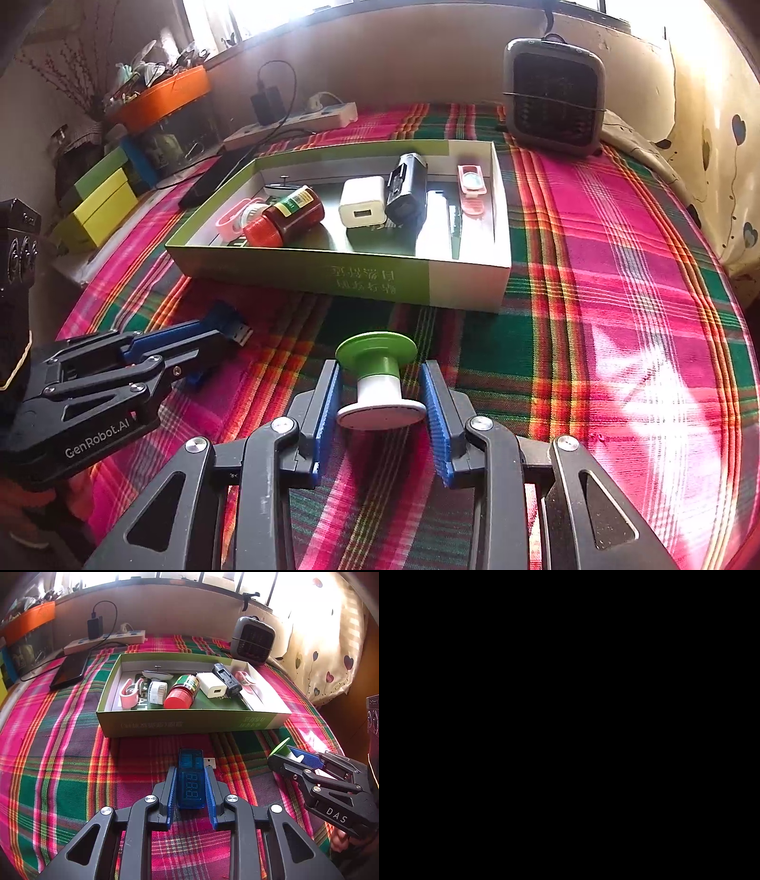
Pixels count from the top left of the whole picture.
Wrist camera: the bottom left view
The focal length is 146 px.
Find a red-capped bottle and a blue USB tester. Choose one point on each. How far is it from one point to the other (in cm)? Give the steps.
Red-capped bottle: pixel (182, 687), depth ≈ 16.0 cm
Blue USB tester: pixel (191, 778), depth ≈ 11.8 cm
Gap in the image plane ≈ 9.0 cm
Depth gap = 16.0 - 11.8 = 4.2 cm
Straight-line distance = √(gap in the image plane² + depth gap²) = √(9.0² + 4.2²) = 9.9 cm
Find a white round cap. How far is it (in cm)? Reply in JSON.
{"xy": [157, 691], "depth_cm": 15.9}
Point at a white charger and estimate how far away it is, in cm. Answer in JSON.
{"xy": [212, 687], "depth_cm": 19.4}
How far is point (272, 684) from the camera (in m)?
0.306
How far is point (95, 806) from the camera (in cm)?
9.5
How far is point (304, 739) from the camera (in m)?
0.199
